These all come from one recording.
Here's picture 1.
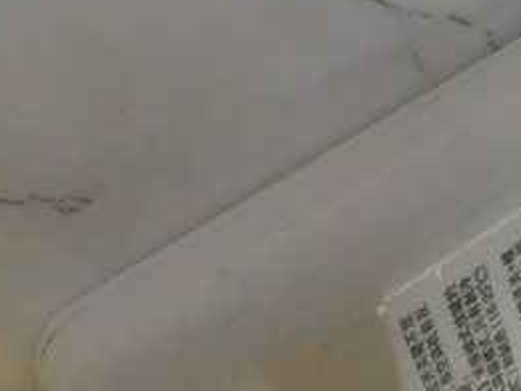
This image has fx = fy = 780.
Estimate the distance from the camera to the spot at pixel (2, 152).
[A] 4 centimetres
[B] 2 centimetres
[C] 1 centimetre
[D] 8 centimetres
D
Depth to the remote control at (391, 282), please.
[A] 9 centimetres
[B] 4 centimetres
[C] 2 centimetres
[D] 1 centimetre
A
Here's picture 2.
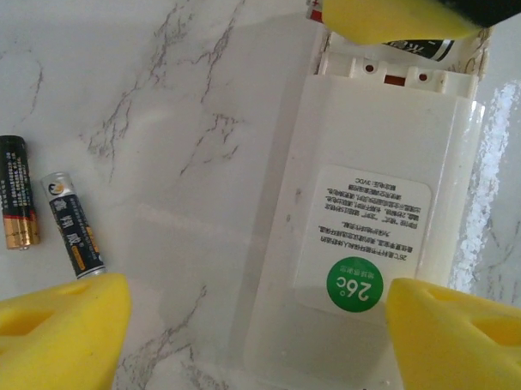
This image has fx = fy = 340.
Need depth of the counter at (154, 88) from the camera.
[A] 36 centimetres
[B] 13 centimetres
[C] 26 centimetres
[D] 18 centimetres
B
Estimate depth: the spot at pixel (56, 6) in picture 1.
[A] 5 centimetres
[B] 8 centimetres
B
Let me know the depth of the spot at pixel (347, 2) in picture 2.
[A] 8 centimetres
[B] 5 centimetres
A
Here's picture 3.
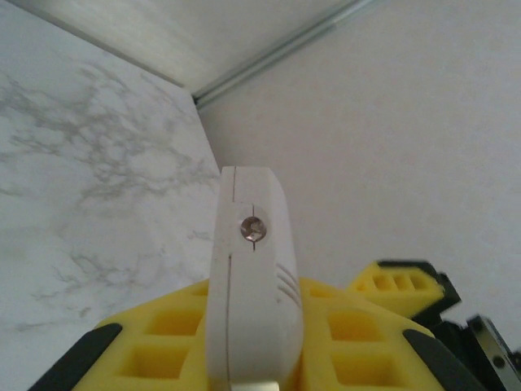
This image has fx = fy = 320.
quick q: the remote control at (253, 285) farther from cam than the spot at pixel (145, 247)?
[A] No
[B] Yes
A
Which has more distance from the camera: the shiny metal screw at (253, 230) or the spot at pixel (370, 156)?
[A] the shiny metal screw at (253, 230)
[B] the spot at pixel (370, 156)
B
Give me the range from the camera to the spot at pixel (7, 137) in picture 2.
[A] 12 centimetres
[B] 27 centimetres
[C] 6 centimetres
A
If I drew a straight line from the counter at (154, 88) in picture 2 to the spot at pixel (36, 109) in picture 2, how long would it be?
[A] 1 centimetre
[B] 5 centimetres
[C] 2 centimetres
B
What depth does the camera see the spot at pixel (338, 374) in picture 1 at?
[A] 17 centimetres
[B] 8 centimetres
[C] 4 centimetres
B
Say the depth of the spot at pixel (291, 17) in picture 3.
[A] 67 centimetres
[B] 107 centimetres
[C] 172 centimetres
A
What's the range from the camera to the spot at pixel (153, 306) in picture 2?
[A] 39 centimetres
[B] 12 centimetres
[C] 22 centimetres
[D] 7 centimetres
B
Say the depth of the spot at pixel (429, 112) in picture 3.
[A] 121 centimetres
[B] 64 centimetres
B
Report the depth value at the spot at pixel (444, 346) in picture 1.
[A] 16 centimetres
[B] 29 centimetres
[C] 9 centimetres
C
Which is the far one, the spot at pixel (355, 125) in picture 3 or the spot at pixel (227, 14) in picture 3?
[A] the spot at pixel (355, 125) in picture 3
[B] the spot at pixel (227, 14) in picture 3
A
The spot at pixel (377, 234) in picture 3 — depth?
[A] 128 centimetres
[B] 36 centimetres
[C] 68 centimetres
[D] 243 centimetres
C
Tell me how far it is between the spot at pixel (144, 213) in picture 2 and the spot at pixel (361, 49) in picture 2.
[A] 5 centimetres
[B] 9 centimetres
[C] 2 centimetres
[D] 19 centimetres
B
